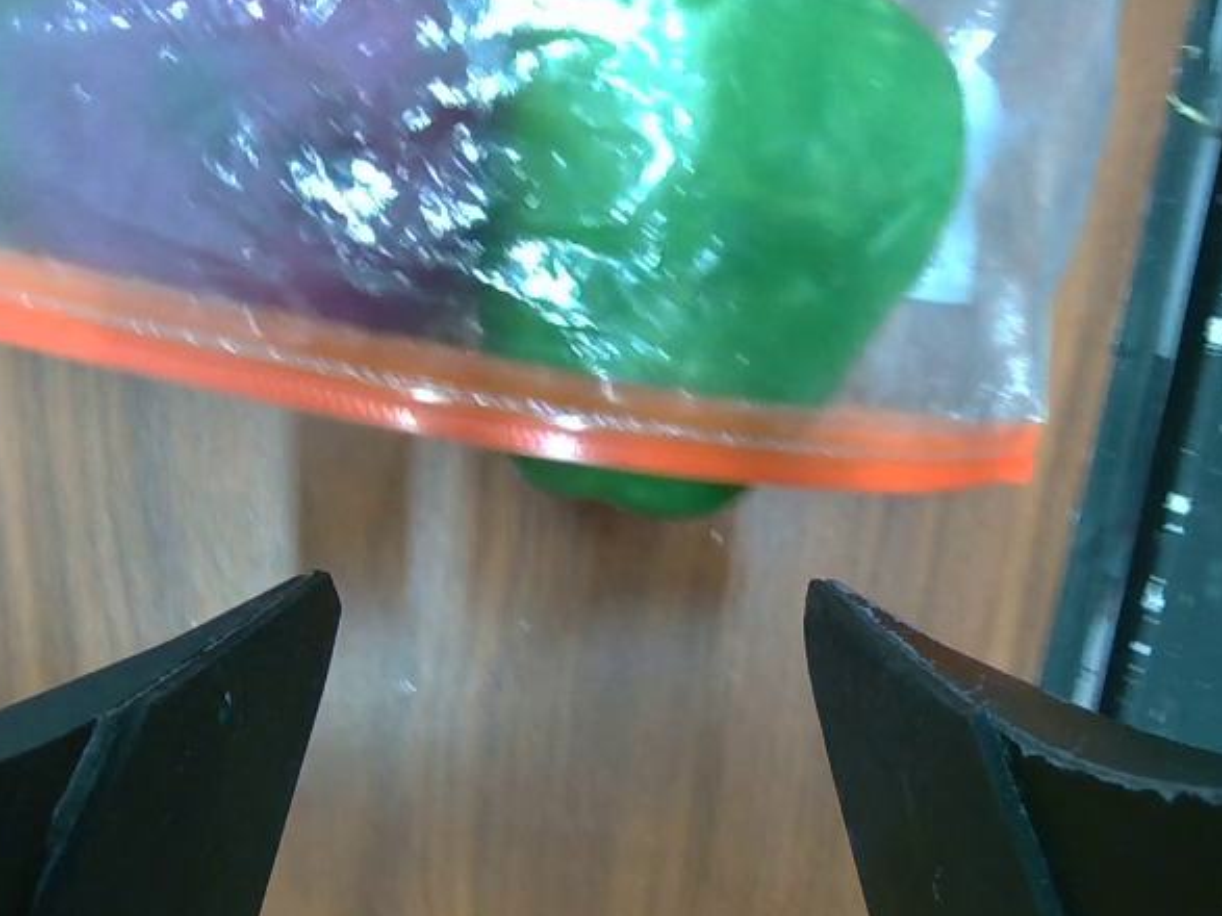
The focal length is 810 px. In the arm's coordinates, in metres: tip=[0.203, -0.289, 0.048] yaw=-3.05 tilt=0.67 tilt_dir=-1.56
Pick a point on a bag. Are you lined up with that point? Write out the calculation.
Bag: at (402, 177)
Where the gripper would land if lowered straight down: (563, 547)
Error right in the picture ≈ -0.028 m
Error up in the picture ≈ 0.074 m
Picture right, in the arm's axes = (cos(yaw), sin(yaw)) = (cos(-3.05), sin(-3.05)) = (-0.996, -0.091)
Picture up, in the arm's axes = (-sin(yaw), cos(yaw)) = (0.091, -0.996)
Move = error right * picture right + error up * picture up = -0.028 * (-0.996, -0.091) + 0.074 * (0.091, -0.996) = (0.035, -0.071) m
Goal = tip + move = (0.203, -0.289) + (0.035, -0.071) = (0.238, -0.360) m
Distance to move = sqrt(0.035^2 + (-0.071)^2) = 0.079 m
Lined up (within 0.02 m)? 0.079 >= 0.02, so no
